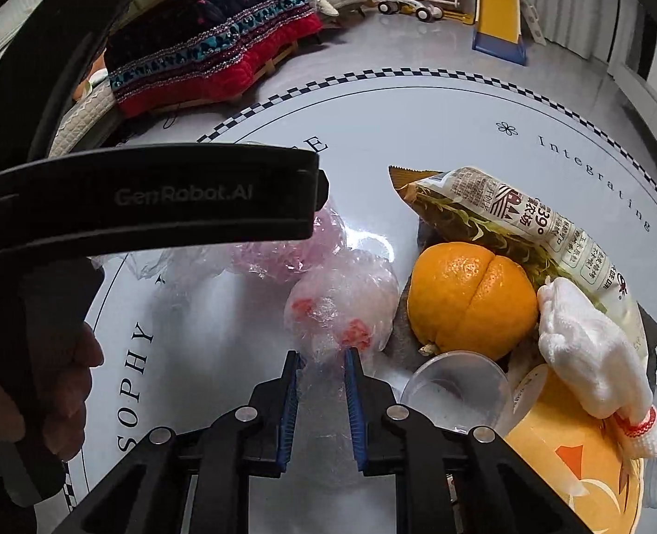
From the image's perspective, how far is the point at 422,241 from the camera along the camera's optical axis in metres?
0.17

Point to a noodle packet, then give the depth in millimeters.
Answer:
[522, 227], 110 millimeters

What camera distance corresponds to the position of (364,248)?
0.587 ft

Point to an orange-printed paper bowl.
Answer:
[577,477]

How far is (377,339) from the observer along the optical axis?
0.412 feet

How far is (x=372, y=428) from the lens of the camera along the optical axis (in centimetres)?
7.0

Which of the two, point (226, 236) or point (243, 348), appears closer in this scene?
point (226, 236)

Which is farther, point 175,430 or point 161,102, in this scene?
point 161,102

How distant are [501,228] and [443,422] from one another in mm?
102

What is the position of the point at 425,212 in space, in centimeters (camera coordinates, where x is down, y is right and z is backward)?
(-2.8, 4.8, -13.5)

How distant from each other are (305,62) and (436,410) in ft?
5.46

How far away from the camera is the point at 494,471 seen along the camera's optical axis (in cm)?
4.6

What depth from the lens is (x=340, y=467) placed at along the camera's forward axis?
0.397ft

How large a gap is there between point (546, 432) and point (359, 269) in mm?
107

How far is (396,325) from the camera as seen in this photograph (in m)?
0.15

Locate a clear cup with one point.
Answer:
(457, 389)

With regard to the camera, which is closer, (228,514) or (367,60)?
(228,514)

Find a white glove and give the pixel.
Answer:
(596,361)

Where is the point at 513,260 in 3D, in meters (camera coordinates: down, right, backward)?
(-0.005, 0.090, -0.118)

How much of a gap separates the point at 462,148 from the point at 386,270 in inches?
5.89

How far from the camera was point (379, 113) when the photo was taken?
0.812 ft

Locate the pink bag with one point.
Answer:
[323,236]
